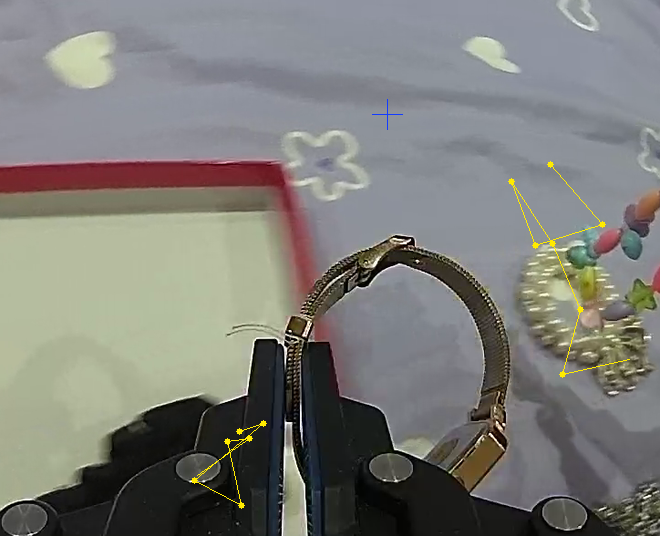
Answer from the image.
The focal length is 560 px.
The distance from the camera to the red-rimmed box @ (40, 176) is 206 millimeters.
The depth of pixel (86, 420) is 183 millimeters.
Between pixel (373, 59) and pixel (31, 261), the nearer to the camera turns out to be pixel (31, 261).
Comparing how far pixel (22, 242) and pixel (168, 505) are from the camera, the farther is pixel (22, 242).
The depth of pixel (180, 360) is 204 millimeters.
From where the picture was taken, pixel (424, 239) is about 264 millimeters away.
